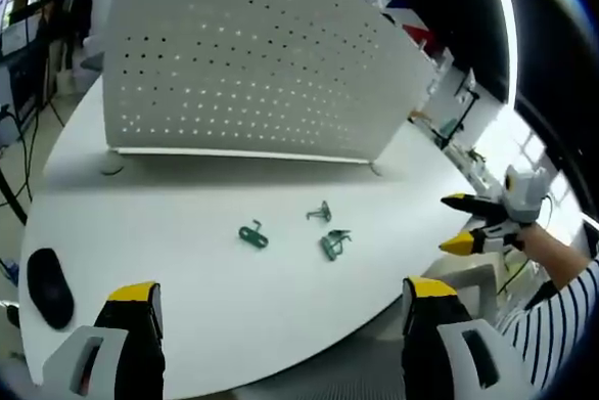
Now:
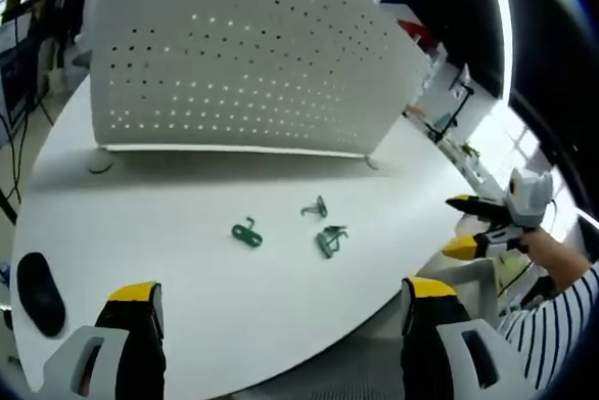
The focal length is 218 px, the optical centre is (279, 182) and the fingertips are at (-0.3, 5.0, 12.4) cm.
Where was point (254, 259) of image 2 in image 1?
[258, 260]
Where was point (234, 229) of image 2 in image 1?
[241, 231]
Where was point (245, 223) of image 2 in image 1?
[252, 225]
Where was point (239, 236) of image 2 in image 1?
[246, 238]
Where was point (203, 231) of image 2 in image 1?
[211, 233]
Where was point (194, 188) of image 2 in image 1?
[203, 192]
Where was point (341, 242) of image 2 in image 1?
[345, 246]
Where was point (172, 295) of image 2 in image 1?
[174, 294]
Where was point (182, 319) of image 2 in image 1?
[187, 316]
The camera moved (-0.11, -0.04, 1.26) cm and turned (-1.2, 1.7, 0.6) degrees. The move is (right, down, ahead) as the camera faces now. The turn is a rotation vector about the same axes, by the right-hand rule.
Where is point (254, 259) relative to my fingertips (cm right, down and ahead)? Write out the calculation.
Match in image 1: (258, 260)
Lens distortion: small
With the camera's turn undone = (258, 260) rotated by (1.2, -1.7, -0.6) degrees = (252, 255)
Shift in y = 255 - 259 = -4 px, too small to triangulate
Depth: about 28.0 cm
Right of the camera: about -3.5 cm
Down from the camera: about 10.4 cm
From the fingertips = (right, down, depth) - fingertips = (-3.5, 10.4, 28.0) - (-0.3, 5.0, 12.4) = (-3.2, 5.4, 15.6) cm
Between the fingers? no
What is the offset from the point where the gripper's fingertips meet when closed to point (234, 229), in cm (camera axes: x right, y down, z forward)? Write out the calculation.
Match in image 1: (241, 231)
Lens distortion: small
With the camera's turn undone = (241, 231) rotated by (1.2, -1.7, -0.6) degrees = (235, 227)
Shift in y = 227 - 229 = -2 px, too small to triangulate
Depth: about 28.5 cm
Right of the camera: about -6.1 cm
Down from the camera: about 6.4 cm
From the fingertips = (right, down, depth) - fingertips = (-6.1, 6.4, 28.5) - (-0.3, 5.0, 12.4) = (-5.8, 1.4, 16.1) cm
Between the fingers? no
